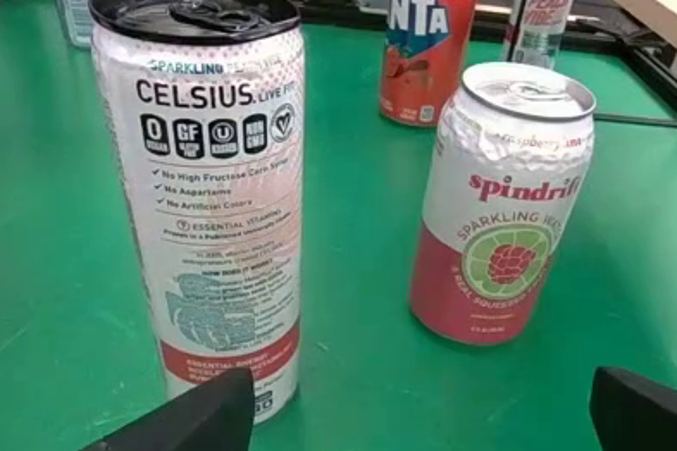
1. Specify the displacement of the fingertips to the silver can at pixel x=200, y=57, resolved along the gripper's left-right, up-down and forward-back axes.
left 5.3 cm, then up 6.3 cm, then forward 4.5 cm
2. What's the z-distance of the red can at pixel x=429, y=55 from the camera?
43.4 cm
3. What's the end-effector-frame vertical offset between the gripper's line and the red can at pixel x=429, y=55?
up 8.1 cm
